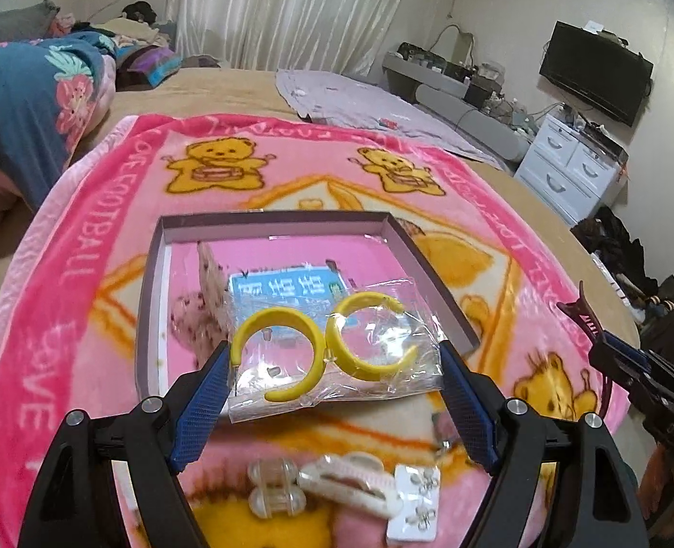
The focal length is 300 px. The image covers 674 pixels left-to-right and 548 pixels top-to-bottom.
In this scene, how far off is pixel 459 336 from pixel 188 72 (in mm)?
1531

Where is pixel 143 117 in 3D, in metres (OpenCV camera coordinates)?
(-0.424, -0.343, 0.483)

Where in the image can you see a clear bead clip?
[276,487]

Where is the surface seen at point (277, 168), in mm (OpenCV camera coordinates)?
(-106, -187, 499)

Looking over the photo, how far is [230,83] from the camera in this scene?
970mm

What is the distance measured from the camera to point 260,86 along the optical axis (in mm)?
998

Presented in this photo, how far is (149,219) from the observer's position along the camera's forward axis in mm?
335

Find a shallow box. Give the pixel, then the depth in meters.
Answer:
(276,217), 0.352 meters

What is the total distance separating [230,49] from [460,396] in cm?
281.6

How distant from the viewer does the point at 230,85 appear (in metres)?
0.930

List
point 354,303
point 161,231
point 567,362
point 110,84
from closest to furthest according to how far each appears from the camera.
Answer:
point 354,303 → point 161,231 → point 567,362 → point 110,84

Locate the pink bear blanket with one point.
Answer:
(69, 301)

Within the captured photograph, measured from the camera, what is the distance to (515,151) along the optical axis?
1.453m

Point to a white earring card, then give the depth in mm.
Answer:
(416, 508), 163 mm

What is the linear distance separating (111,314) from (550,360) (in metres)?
0.550

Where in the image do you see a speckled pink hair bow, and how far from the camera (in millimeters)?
(204,296), 209 millimeters

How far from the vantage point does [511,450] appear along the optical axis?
5.4 centimetres

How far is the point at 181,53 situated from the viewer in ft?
5.559

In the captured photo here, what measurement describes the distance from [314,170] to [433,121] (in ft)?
3.058

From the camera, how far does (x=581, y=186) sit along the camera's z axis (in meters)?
1.128

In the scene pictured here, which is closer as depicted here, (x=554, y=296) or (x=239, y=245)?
(x=239, y=245)

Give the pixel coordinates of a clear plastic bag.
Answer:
(382,364)

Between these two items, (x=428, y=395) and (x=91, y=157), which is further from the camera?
(x=91, y=157)
